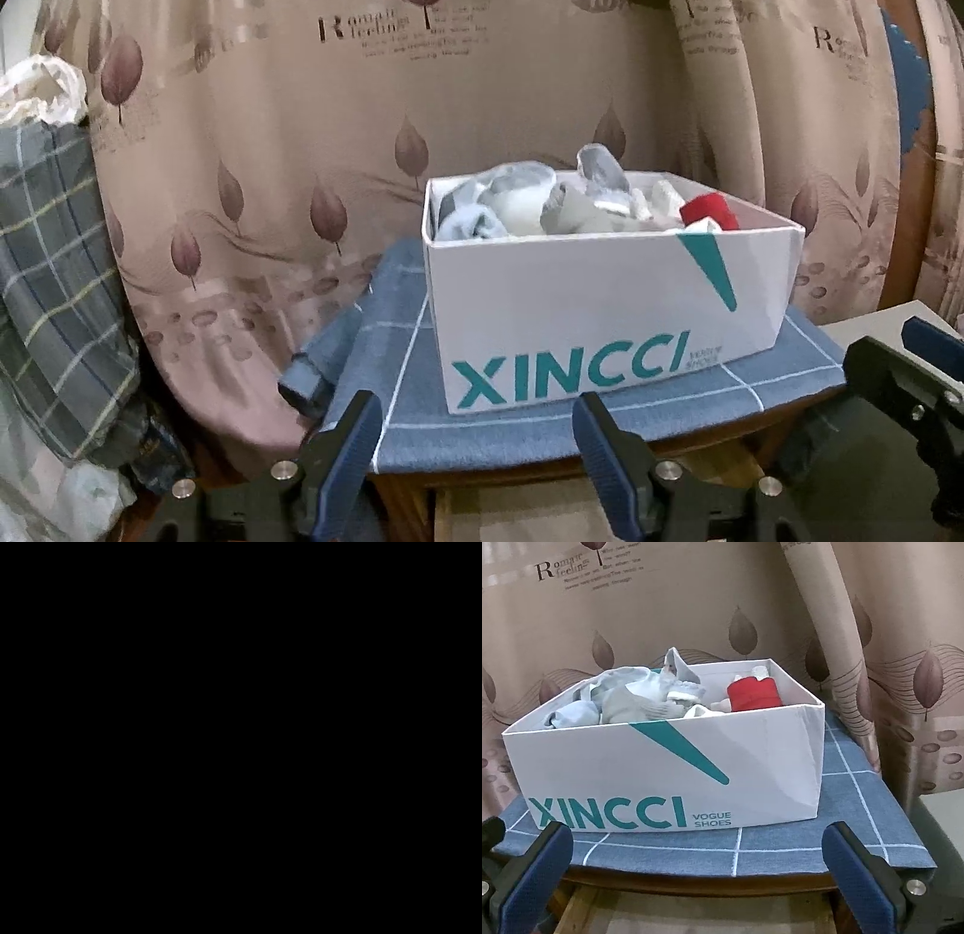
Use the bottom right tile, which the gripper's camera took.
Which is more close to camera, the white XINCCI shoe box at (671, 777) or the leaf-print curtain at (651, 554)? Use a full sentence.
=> Out of the white XINCCI shoe box at (671, 777) and the leaf-print curtain at (651, 554), closest to the camera is the white XINCCI shoe box.
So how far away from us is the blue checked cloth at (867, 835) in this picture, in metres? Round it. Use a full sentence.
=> Relative to the camera, the blue checked cloth at (867, 835) sits at a depth of 0.23 m.
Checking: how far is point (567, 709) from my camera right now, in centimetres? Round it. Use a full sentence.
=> The camera sees point (567, 709) at a depth of 30 cm.
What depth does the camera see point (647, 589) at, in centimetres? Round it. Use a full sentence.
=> Relative to the camera, point (647, 589) sits at a depth of 49 cm.
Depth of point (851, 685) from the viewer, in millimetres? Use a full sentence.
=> The estimated depth of point (851, 685) from the camera is 370 mm.
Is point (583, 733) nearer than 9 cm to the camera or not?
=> nope
